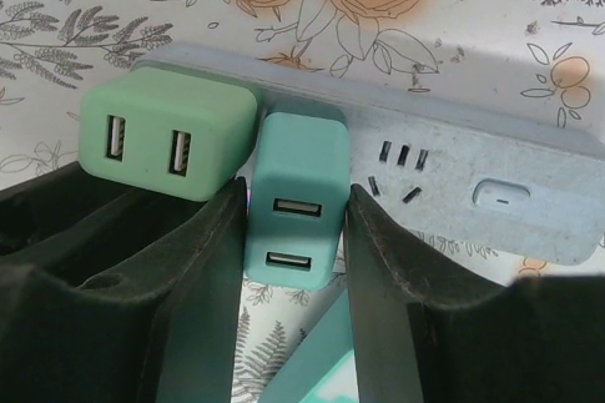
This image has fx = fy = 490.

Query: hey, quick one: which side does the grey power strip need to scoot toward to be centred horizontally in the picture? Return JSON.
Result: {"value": "left"}
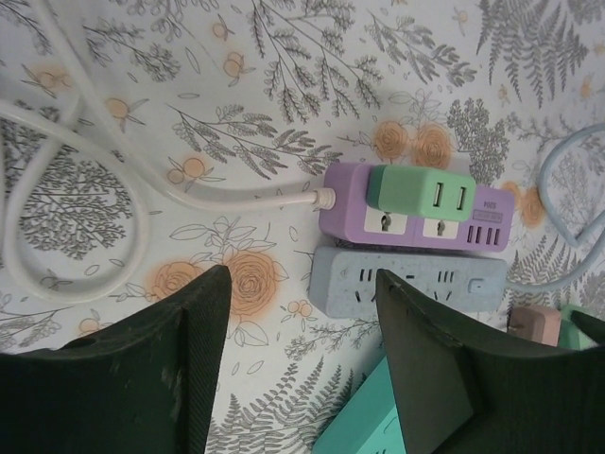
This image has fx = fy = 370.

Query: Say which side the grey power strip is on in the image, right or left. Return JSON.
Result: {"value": "right"}
